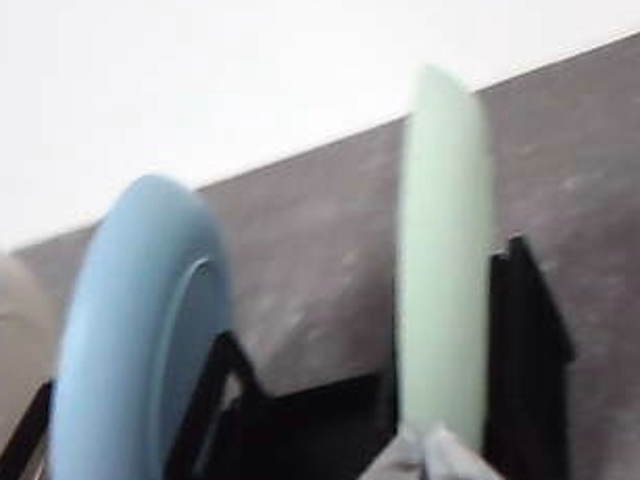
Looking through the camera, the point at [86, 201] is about 94.1 cm away.
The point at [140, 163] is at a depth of 90.3 cm.
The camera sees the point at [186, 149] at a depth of 88.4 cm.
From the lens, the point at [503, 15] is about 75.2 cm away.
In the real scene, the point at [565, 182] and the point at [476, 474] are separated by 52.1 cm, point to point.
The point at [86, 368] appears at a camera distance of 38.0 cm.
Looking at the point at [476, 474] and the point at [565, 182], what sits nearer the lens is the point at [476, 474].
